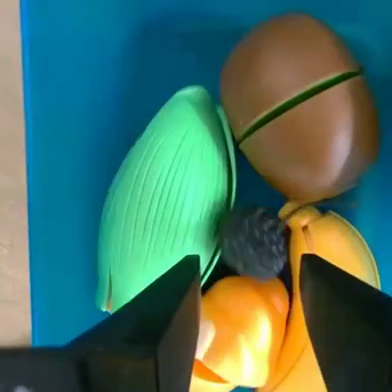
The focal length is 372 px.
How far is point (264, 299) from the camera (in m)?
0.14
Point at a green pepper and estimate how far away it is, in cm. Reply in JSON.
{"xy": [168, 199], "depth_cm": 12.7}
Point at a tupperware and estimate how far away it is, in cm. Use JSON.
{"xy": [54, 137], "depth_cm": 17.6}
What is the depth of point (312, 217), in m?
0.14
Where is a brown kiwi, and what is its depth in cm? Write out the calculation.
Pixel: (301, 119)
Endpoints: (265, 22), (335, 196)
Apparent span = sqrt((335 - 265)^2 + (196 - 22)^2) = 188 px
Real span: about 6.5 cm
Distance from the camera = focal length * real span / apparent span = 372 * 6.5 / 188 = 12.9 cm
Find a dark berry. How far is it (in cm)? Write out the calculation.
Pixel: (255, 242)
Endpoints: (253, 206), (253, 275)
Apparent span = 275 - 206 = 69 px
Real span: about 2.5 cm
Distance from the camera = focal length * real span / apparent span = 372 * 2.5 / 69 = 13.5 cm
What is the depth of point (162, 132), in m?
0.13
